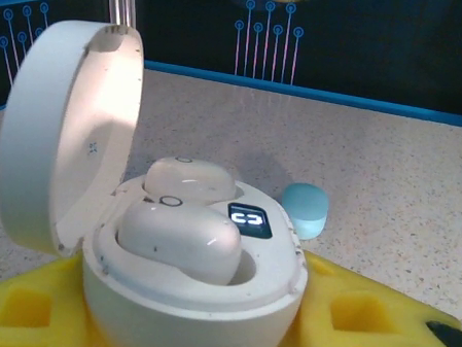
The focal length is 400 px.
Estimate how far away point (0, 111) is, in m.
0.588
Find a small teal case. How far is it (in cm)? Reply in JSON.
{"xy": [307, 209], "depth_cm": 34.6}
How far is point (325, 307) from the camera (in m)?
0.063
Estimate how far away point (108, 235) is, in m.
0.066
